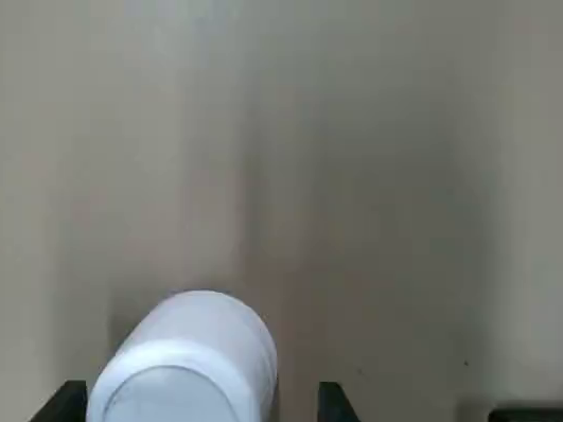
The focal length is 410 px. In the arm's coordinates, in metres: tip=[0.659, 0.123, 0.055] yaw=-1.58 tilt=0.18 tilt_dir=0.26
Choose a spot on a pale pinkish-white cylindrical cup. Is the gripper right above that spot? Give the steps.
Pale pinkish-white cylindrical cup: pixel (182, 404)
Where the gripper would land: (205, 393)
Offset right in the picture ≈ -0.004 m
Offset up in the picture ≈ 0.005 m (measured in the arm's xy plane; from this camera angle, the point appears below the landing spot)
Picture right, in the arm's axes = (cos(yaw), sin(yaw)) = (cos(-1.58), sin(-1.58)) = (-0.009, -1.000)
Picture up, in the arm's axes = (-sin(yaw), cos(yaw)) = (1.000, -0.009)
Move = offset right · picture right + offset up · picture up = -0.004 · (-0.009, -1.000) + 0.005 · (1.000, -0.009) = (0.005, 0.004) m
Target = tip + move = (0.659, 0.123) + (0.005, 0.004) = (0.664, 0.127) m
Length of the move = √(0.005² + 0.004²) = 0.006 m
Lined up (within 0.02 m)? 0.006 < 0.02, so yes
